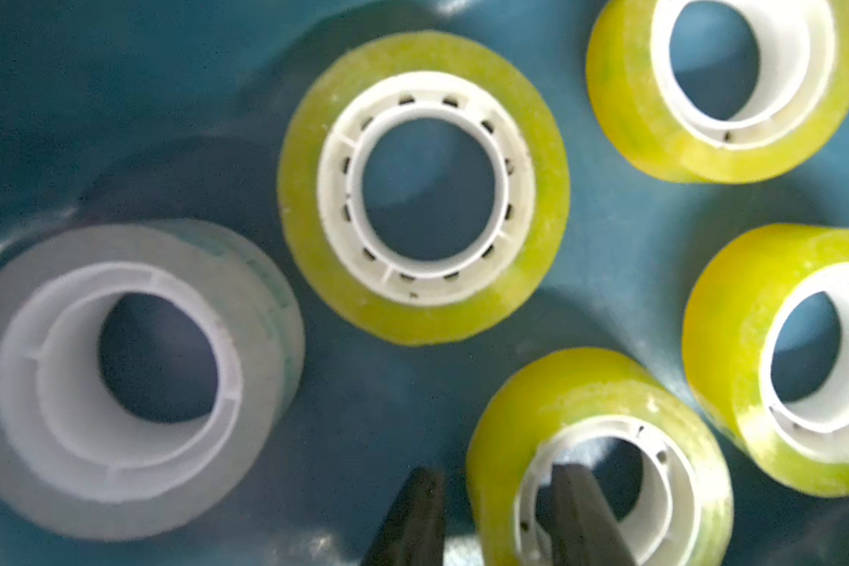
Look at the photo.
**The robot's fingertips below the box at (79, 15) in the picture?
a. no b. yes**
b

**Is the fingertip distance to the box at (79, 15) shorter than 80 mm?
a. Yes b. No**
b

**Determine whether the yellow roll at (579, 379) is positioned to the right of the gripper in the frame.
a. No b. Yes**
b

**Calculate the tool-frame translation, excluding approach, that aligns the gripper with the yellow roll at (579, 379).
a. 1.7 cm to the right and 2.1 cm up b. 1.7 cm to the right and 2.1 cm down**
a

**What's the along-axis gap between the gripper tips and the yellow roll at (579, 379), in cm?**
0.8 cm

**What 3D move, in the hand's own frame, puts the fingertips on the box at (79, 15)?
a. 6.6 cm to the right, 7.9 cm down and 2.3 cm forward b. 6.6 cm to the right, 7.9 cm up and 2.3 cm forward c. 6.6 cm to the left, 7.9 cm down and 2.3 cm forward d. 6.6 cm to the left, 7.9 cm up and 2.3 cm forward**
d

